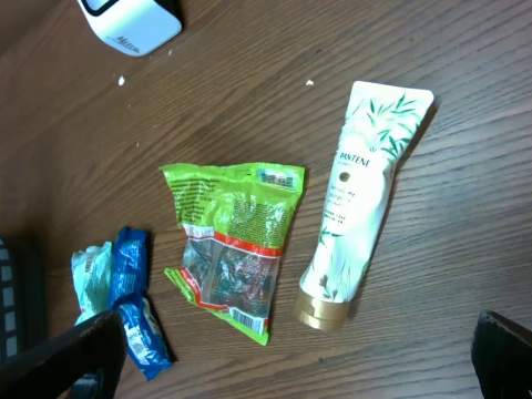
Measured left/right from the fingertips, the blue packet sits 20.8 centimeters left.
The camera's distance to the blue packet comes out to 43.8 centimeters.
